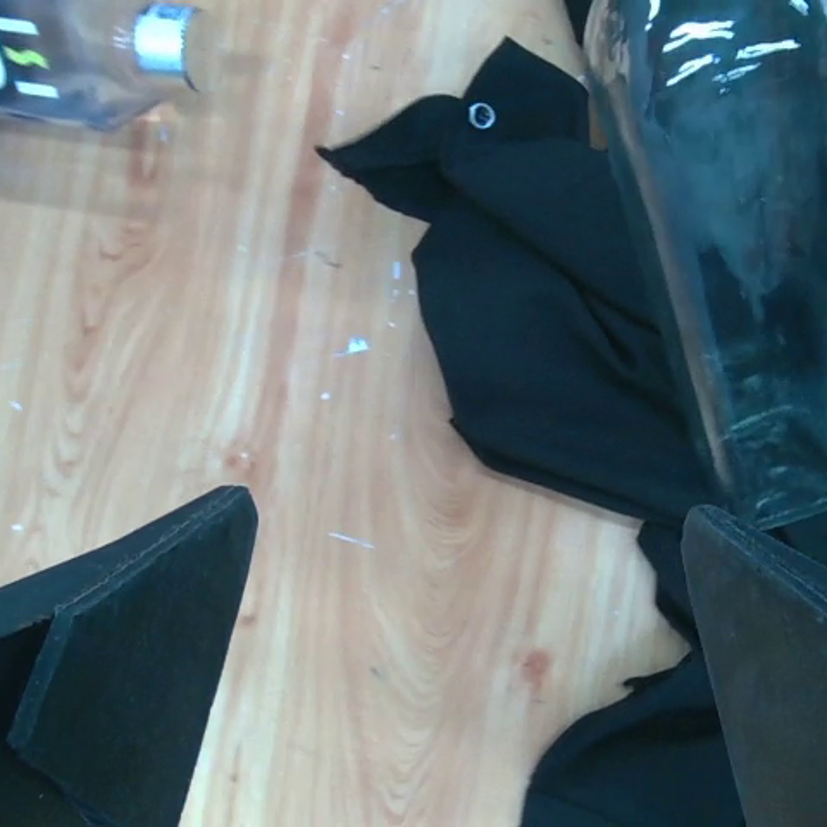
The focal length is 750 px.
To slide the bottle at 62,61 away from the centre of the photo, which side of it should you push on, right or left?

Right.

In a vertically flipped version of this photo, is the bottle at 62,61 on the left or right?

Left.

